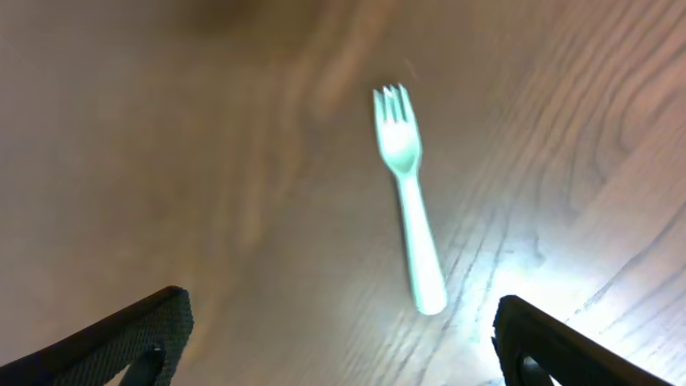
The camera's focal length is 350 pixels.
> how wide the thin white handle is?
1.8 centimetres
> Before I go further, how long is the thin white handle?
10.2 centimetres
